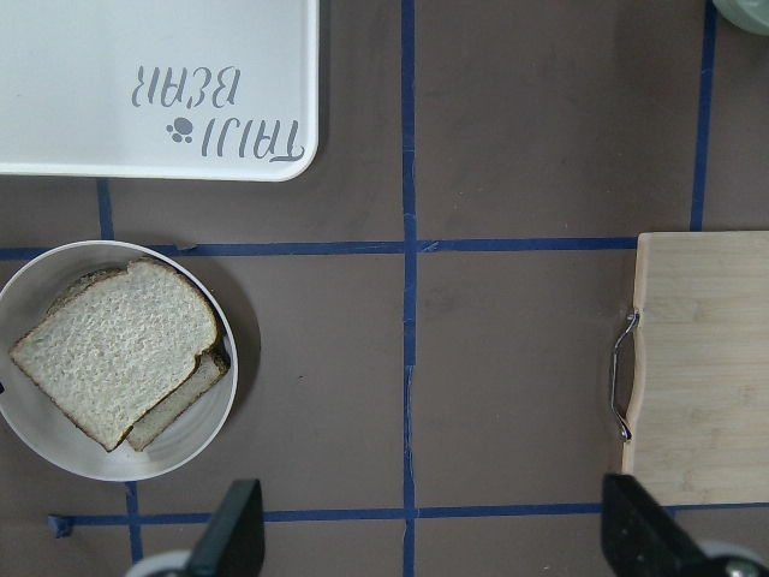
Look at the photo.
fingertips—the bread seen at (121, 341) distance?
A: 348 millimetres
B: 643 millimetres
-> A
